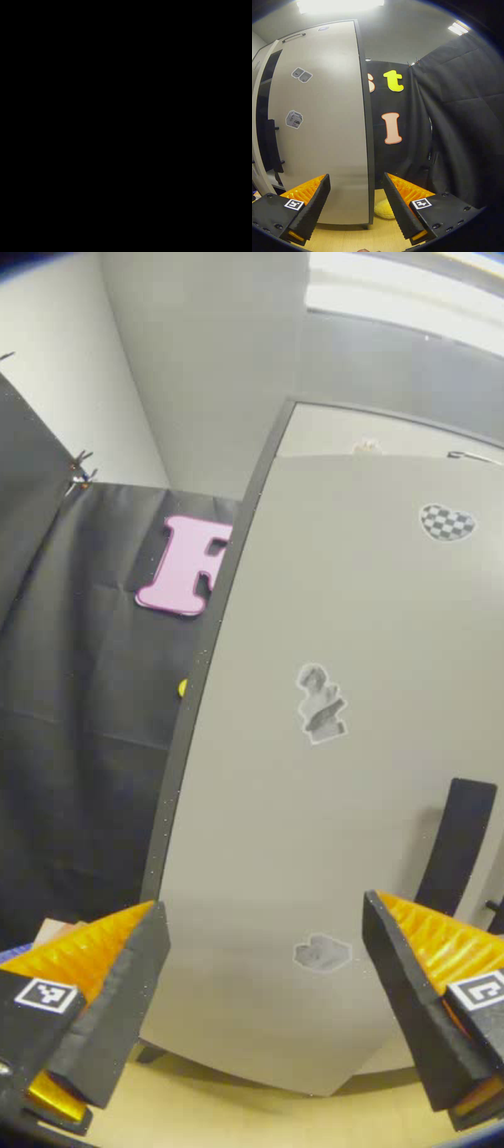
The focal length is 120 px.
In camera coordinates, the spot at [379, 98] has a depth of 91.9 centimeters.
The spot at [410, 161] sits 99.3 centimeters from the camera.
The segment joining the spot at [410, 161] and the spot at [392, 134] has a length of 36.7 centimeters.
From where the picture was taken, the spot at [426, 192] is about 8.8 centimeters away.
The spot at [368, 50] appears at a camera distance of 95.2 centimeters.
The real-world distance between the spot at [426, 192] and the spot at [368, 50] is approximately 133.6 centimeters.
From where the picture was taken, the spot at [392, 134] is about 93.1 centimeters away.
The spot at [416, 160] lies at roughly 97.7 centimeters from the camera.
